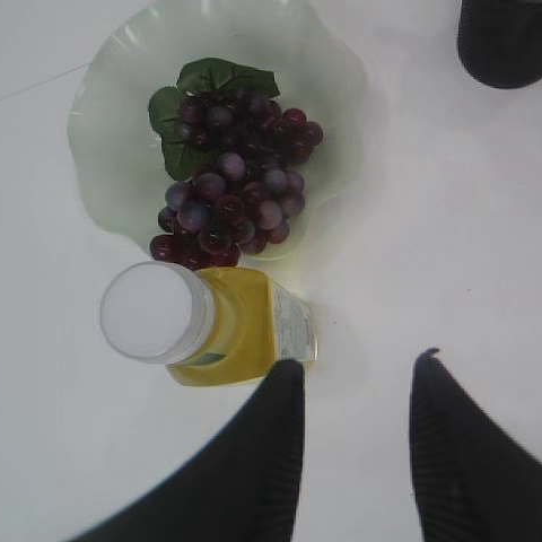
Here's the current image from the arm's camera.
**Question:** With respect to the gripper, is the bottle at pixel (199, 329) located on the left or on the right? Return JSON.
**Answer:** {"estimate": "left"}

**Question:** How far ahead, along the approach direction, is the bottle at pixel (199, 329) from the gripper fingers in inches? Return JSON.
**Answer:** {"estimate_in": 3.7}

